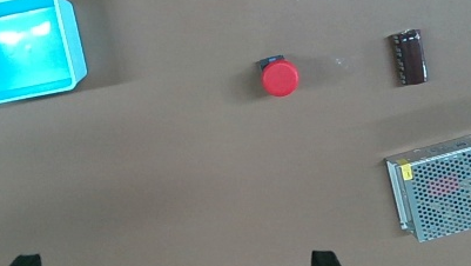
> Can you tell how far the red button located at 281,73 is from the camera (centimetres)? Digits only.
48.1
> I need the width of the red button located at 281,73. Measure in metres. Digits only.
0.038
